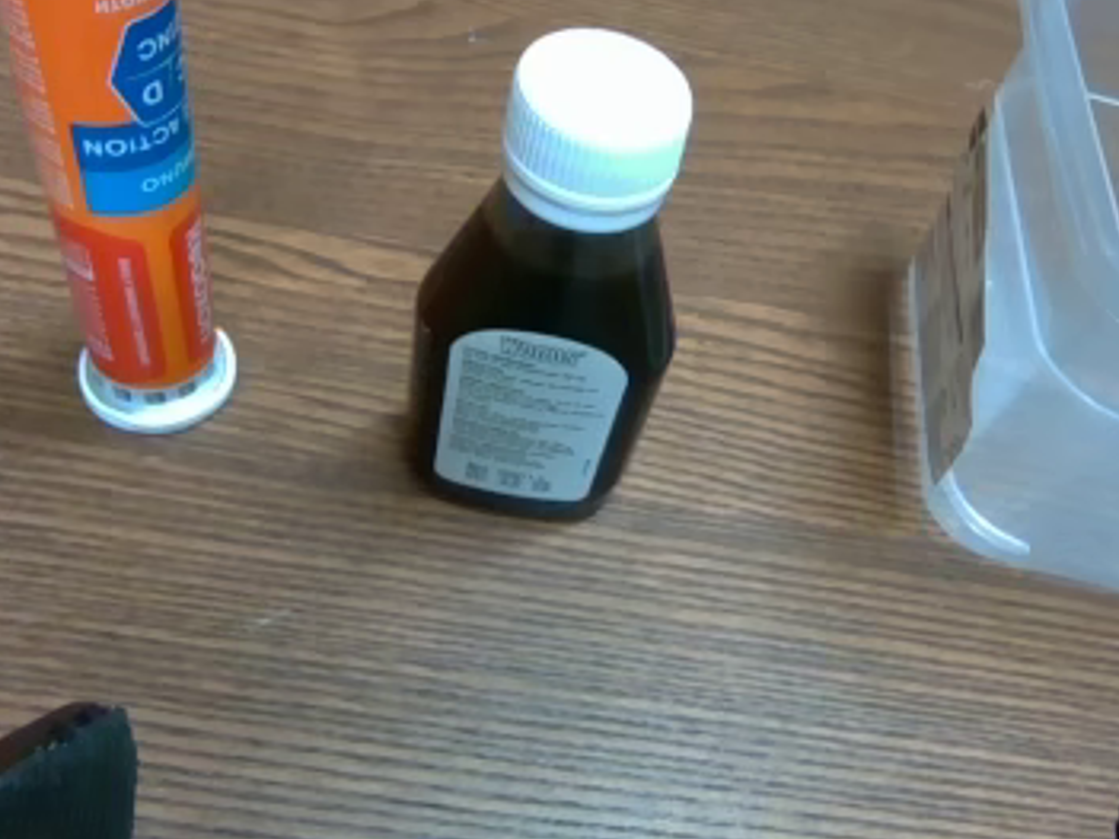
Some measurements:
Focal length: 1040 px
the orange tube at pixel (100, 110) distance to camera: 17 cm
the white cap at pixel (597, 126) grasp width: 3 cm
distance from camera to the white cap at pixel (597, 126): 16 cm
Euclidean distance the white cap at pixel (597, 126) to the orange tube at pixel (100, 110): 8 cm
